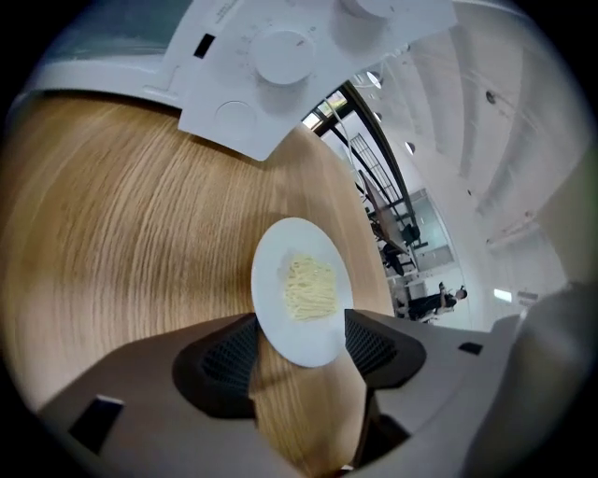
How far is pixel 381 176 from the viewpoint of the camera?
17.118 feet

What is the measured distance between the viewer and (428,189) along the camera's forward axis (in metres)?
3.928

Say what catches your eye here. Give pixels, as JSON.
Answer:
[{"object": "plate", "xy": [299, 290]}]

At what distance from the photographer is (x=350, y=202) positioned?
37.7cm

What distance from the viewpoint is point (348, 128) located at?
5.776 metres

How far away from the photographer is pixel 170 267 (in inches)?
3.08

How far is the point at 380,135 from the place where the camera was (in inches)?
30.32
